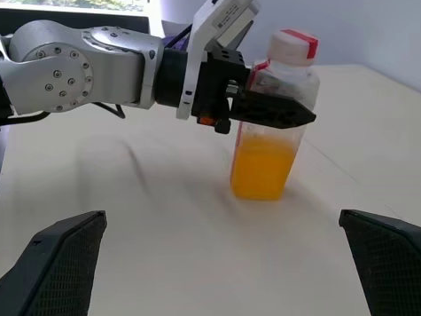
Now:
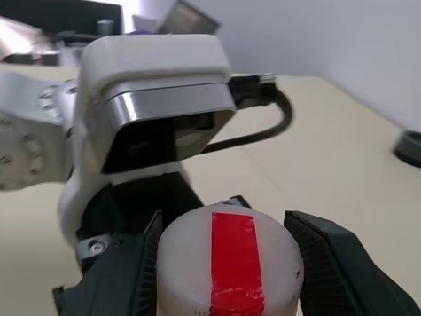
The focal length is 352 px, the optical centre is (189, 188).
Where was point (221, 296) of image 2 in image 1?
moved
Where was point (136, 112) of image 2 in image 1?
moved
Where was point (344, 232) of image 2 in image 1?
on the gripper
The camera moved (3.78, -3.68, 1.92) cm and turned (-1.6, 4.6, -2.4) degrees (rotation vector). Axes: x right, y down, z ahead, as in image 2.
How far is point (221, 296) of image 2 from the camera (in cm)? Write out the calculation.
Same point in image 1: it moved, so can't triangulate
Estimated depth ≈ 7.7 cm
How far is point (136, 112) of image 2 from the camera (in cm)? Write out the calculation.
Same point in image 1: it moved, so can't triangulate
Estimated depth ≈ 9.6 cm
